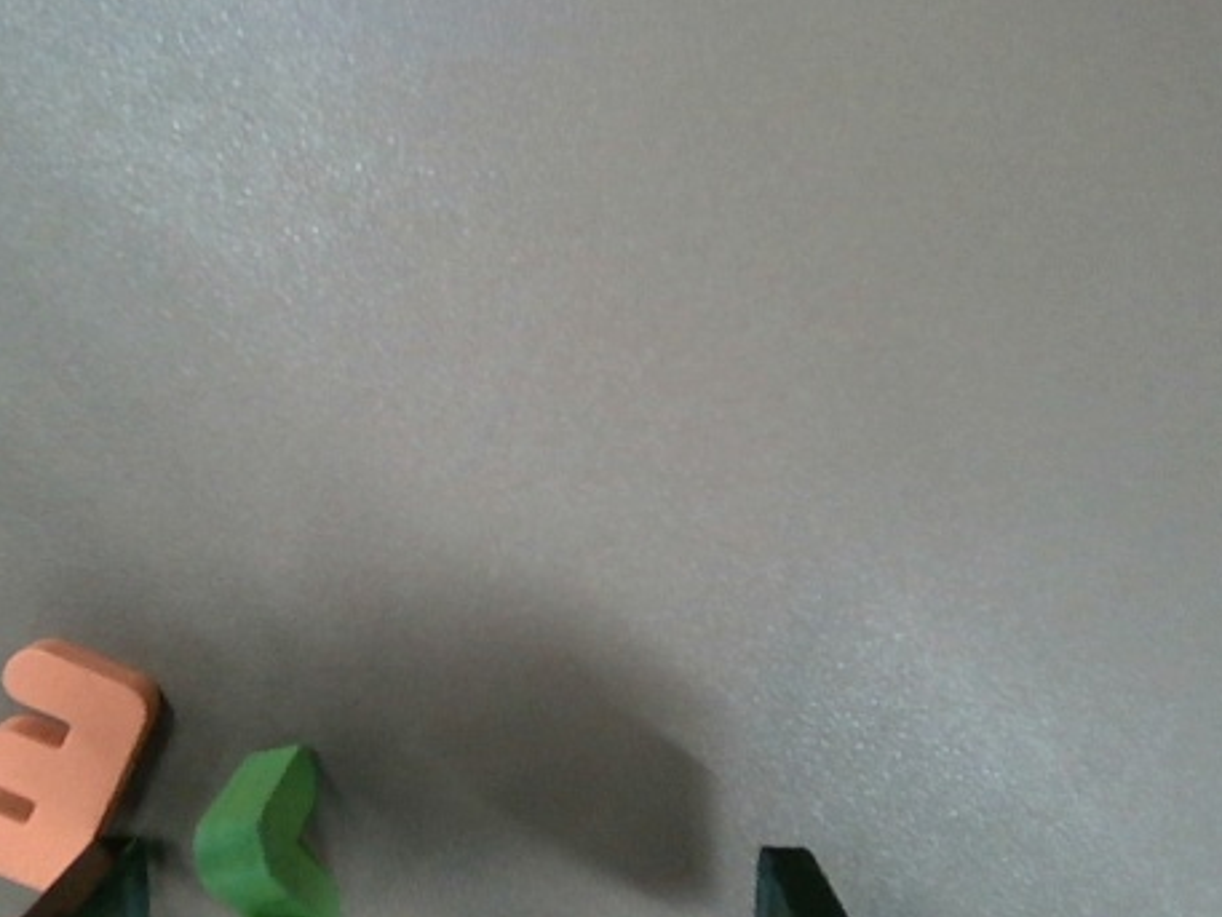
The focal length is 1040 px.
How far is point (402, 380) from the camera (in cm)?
15.0
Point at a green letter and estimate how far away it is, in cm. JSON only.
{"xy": [271, 894], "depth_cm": 12.9}
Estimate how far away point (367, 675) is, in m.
0.153
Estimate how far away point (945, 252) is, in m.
0.156
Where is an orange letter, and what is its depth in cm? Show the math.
Location: (52, 763)
Edge pixels: (6, 878), (102, 655)
Size in the image = √((102 - 6)² + (878 - 655)²) = 243 px
Actual size ≈ 3.4 cm
Distance = focal length · actual size / size in the image = 1040 · 3.4 / 243 = 14.6 cm
